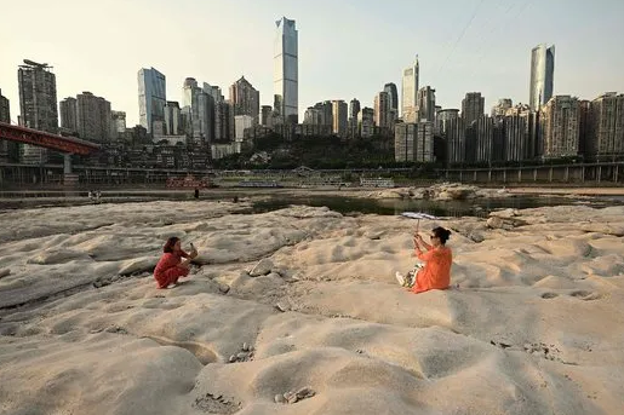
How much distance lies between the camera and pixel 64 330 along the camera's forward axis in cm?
550

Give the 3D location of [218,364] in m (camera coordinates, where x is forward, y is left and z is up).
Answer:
(4.06, 1.01, -1.72)

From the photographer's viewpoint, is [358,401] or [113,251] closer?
[358,401]

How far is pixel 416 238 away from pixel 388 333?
356cm

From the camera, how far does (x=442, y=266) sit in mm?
6120

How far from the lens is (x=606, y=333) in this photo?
15.1 feet

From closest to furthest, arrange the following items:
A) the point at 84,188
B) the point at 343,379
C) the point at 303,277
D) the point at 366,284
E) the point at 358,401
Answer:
the point at 358,401
the point at 343,379
the point at 366,284
the point at 303,277
the point at 84,188

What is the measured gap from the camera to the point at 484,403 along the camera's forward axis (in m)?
2.97

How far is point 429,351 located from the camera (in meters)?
3.91

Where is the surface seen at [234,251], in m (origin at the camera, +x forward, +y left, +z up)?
(11.09, 2.29, -1.31)

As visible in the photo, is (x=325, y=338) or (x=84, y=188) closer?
(x=325, y=338)

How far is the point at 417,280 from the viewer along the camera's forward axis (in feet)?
21.1

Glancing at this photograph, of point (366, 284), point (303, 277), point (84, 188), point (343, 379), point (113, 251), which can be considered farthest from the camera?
point (84, 188)

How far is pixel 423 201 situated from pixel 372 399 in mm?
38117

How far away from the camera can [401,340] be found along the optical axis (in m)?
4.23

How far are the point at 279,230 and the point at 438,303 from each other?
9.52 m

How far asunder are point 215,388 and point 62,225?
57.1 feet

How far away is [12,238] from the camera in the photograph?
13.9m

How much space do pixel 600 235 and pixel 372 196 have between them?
34703mm

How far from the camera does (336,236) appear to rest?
532 inches

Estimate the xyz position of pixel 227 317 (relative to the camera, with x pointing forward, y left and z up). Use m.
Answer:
(5.52, 1.25, -1.64)

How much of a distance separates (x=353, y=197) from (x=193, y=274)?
38.0 m

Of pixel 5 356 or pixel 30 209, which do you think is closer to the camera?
pixel 5 356
